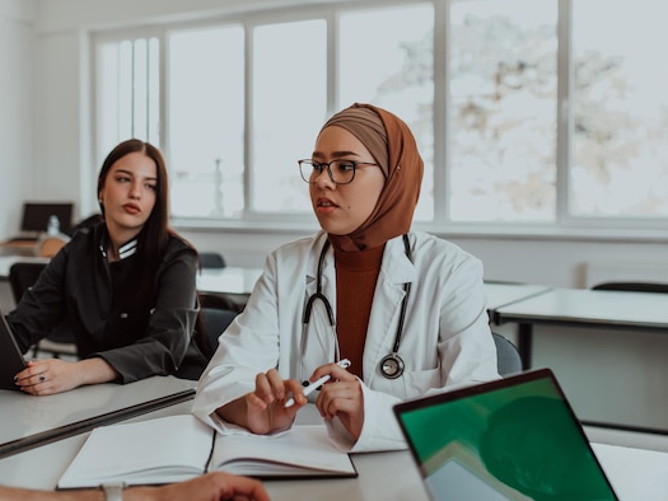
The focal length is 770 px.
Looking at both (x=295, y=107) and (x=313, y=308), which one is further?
(x=295, y=107)

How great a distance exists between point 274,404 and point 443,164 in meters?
4.72

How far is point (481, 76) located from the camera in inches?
224

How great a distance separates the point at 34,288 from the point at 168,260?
435 millimetres

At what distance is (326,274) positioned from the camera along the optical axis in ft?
5.47

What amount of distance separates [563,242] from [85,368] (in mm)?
4186

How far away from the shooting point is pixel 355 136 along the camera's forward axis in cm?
156

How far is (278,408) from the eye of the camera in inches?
50.2

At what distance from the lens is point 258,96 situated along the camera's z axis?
6.71 meters

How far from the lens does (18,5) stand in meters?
7.37

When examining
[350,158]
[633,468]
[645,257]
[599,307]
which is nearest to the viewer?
[633,468]

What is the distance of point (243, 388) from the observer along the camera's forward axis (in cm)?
138

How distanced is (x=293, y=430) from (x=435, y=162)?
470 centimetres

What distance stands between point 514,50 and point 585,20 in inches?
20.4

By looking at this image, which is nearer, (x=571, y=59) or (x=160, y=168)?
(x=160, y=168)

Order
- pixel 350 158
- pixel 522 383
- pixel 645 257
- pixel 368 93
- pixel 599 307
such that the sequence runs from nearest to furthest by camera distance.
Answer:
pixel 522 383 → pixel 350 158 → pixel 599 307 → pixel 645 257 → pixel 368 93

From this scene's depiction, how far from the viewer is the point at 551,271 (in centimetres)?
534

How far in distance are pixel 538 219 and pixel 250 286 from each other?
2.78 meters

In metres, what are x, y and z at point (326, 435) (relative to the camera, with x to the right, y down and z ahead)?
(-0.01, 0.31, 1.30)

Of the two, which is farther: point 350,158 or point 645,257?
point 645,257

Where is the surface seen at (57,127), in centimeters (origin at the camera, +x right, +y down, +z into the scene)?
(-273, -122, 758)

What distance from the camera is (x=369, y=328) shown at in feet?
5.26

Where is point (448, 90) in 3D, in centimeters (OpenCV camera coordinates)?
(86, -120, 577)
